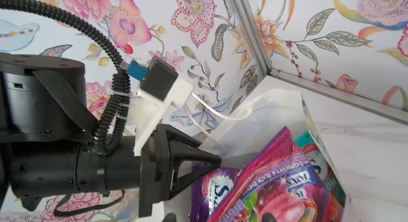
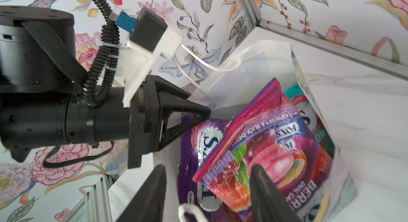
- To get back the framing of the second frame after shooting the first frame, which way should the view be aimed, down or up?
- Down
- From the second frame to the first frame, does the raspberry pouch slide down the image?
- Yes
